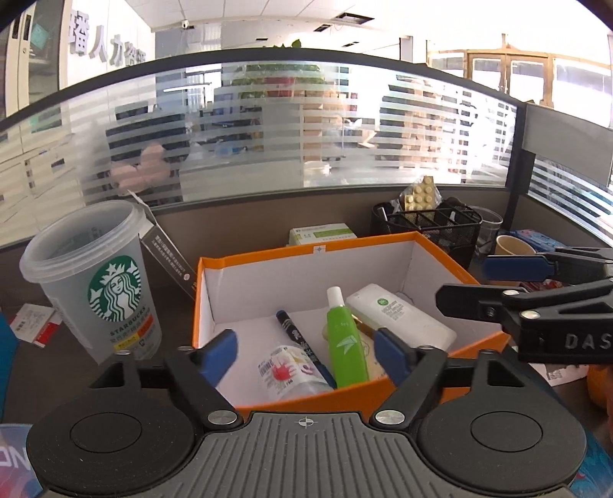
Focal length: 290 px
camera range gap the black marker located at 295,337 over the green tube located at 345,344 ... 5 centimetres
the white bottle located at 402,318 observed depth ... 29 centimetres
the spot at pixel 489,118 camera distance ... 44 centimetres
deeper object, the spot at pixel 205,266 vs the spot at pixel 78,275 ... The spot at pixel 205,266
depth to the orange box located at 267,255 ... 33 centimetres
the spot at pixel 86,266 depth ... 19 centimetres
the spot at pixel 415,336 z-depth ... 27 centimetres
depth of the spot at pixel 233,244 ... 44 centimetres
